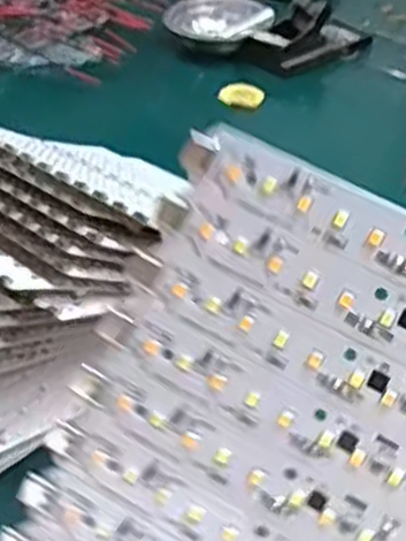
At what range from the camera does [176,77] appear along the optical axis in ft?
3.677

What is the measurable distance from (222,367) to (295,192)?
0.049 m

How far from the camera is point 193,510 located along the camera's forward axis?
0.247m

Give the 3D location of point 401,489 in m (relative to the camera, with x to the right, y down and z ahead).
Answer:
(0.049, 0.054, 0.234)

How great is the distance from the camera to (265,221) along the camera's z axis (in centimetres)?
24.3

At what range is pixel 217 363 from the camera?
0.246m

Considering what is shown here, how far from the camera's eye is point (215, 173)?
9.58 inches

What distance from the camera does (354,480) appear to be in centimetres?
23.7

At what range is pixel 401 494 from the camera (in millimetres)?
234

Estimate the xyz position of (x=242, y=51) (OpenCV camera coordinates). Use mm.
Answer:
(47, -266, 1122)

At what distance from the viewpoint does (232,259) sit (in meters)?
0.245

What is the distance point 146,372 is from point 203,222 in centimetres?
4.3

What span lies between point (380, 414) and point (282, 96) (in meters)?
0.911

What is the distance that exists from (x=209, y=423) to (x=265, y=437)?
0.59 inches

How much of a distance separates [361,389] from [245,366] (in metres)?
0.030

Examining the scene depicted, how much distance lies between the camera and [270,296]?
24.3cm

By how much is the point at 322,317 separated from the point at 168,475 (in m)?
0.059

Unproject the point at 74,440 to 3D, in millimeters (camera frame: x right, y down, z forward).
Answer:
(-35, 46, 253)

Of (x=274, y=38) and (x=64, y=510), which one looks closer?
(x=64, y=510)
